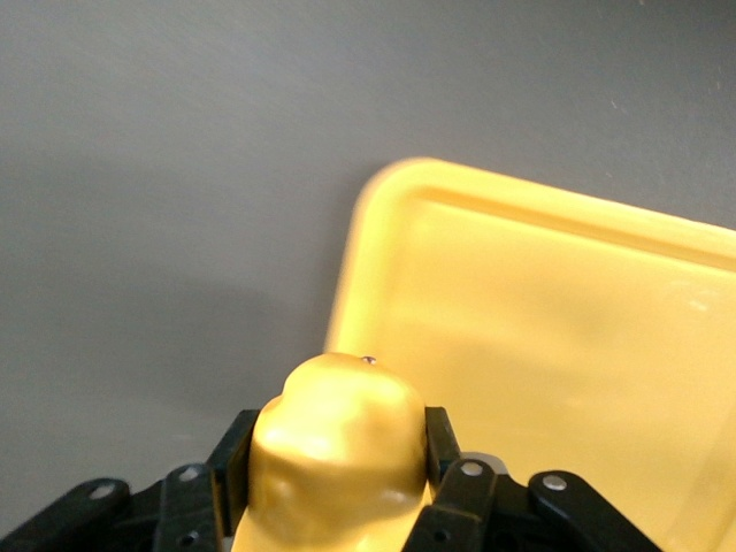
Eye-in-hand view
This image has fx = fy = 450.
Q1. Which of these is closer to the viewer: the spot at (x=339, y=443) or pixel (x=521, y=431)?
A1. spot at (x=339, y=443)

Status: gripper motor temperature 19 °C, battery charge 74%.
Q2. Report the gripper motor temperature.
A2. The gripper motor temperature is 19 °C.

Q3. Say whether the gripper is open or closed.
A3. The gripper is partly open, with its black jaws on either side of a lumpy, shiny yellow object.

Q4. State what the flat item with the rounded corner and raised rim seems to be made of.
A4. It seems to be made of smooth plastic.

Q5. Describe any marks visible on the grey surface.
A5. The grey surface is mostly plain, with a few small pale specks and scratches towards the upper right.

